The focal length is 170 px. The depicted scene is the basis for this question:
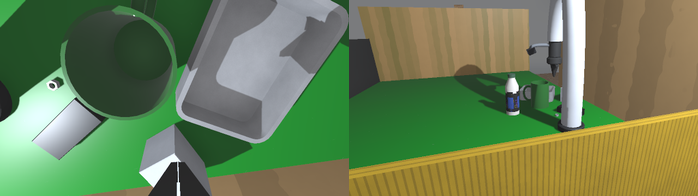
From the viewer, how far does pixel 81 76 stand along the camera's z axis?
138mm

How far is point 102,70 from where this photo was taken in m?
0.174

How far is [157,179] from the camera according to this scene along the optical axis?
0.695ft

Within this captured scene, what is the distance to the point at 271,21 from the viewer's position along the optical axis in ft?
0.672

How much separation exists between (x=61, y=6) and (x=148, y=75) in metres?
0.128

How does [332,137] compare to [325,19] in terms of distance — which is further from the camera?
[332,137]

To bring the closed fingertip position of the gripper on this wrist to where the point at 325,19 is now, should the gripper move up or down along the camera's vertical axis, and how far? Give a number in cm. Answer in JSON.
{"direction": "up", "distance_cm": 13.6}

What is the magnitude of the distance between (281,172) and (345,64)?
554 mm

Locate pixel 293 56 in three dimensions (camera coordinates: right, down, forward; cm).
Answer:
(15.1, -5.2, 21.4)

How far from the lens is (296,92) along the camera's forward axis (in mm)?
192

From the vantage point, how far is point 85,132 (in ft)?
0.768

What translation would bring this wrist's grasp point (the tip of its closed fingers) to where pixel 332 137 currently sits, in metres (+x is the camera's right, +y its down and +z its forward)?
(0.251, 0.011, 0.138)

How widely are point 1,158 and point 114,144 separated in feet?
0.630

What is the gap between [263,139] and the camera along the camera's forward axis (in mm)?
215

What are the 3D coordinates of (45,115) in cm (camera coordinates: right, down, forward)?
(-19.2, 2.6, 25.3)

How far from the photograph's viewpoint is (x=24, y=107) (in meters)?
0.247

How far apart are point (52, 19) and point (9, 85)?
0.116 metres

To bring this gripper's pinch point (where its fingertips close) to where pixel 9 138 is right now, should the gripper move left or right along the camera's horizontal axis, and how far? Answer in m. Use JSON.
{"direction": "left", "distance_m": 0.262}

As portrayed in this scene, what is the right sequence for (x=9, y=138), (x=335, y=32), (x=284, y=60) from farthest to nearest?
(x=9, y=138), (x=284, y=60), (x=335, y=32)

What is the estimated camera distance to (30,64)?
8.84 inches

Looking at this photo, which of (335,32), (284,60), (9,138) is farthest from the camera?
(9,138)

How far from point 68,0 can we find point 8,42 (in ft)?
0.319

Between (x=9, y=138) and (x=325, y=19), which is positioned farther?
(x=9, y=138)

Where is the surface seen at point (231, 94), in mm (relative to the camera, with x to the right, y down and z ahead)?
(80, -6, 239)

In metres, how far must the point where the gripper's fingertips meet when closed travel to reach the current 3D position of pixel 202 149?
0.154

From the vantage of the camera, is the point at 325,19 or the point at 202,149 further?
the point at 202,149

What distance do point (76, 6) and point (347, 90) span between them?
379mm
